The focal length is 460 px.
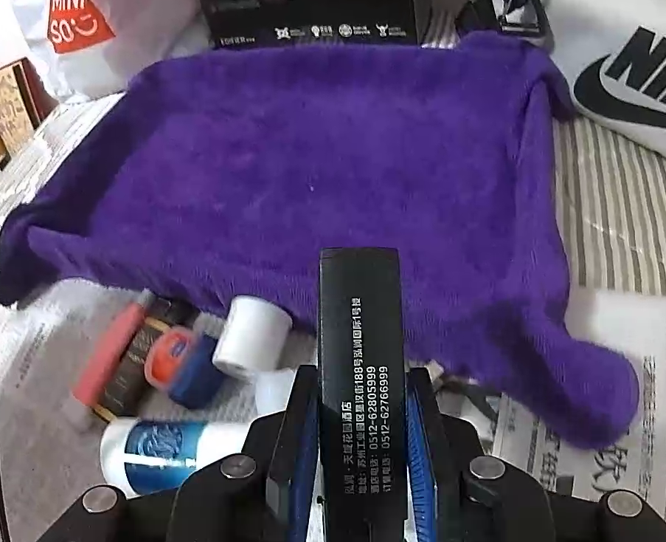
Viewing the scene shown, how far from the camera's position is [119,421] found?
173mm

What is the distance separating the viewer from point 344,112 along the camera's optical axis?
30.8cm

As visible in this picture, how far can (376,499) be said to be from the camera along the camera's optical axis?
9.7 cm

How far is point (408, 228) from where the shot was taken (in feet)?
0.775

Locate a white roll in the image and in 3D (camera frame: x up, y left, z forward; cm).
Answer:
(249, 339), at (-2.9, 3.6, 19.2)

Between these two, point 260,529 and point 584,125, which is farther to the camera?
point 584,125

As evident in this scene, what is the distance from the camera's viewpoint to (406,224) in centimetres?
23.8

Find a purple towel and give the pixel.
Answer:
[309, 175]

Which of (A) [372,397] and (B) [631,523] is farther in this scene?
(A) [372,397]

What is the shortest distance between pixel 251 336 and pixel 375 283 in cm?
9.5

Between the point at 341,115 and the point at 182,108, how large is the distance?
14.8 centimetres

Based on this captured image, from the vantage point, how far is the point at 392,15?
1.129 ft

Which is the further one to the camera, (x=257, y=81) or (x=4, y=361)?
(x=257, y=81)

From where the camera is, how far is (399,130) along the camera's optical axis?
0.285 metres

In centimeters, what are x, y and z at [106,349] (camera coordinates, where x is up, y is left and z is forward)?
(-4.3, 12.4, 22.3)

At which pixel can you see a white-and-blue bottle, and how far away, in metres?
[153, 449], 0.159 metres

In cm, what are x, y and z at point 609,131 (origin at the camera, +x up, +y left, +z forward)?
(9.7, -19.0, 26.1)

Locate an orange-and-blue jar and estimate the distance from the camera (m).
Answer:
[179,361], 0.197 m

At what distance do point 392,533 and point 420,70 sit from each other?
289 mm

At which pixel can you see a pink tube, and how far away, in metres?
[105, 361], 0.219 metres

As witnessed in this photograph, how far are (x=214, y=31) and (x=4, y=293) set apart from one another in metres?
0.315

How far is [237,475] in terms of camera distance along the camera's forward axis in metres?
0.074
